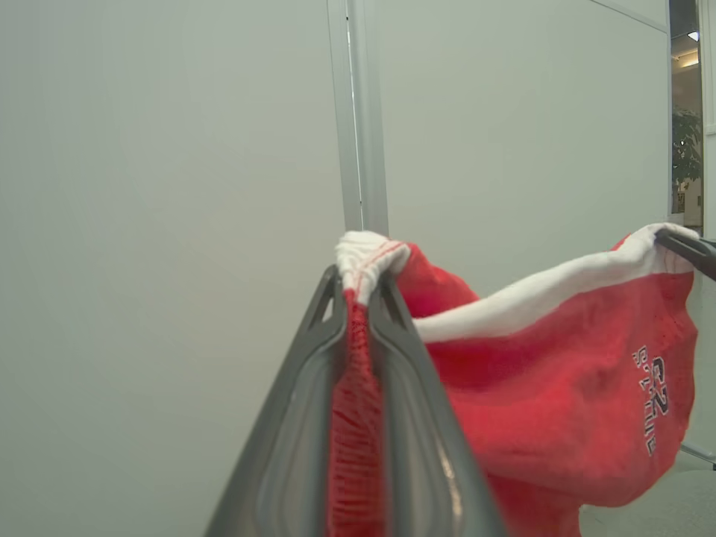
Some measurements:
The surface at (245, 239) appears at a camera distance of 46 cm.
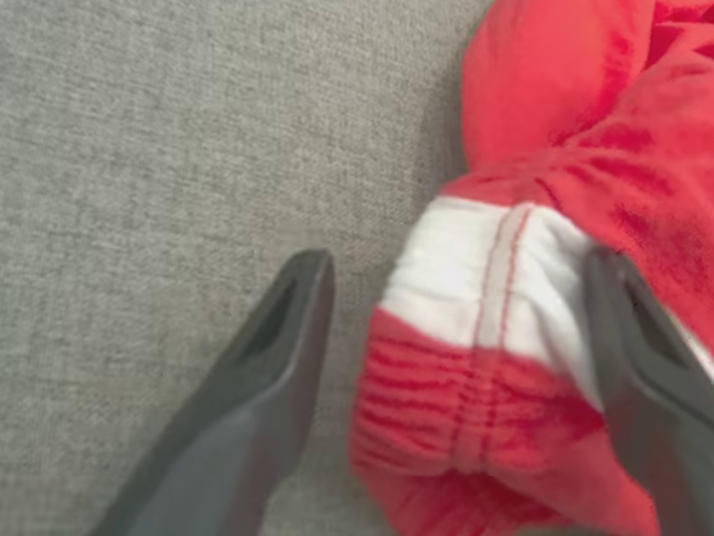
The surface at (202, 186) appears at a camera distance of 14 cm.
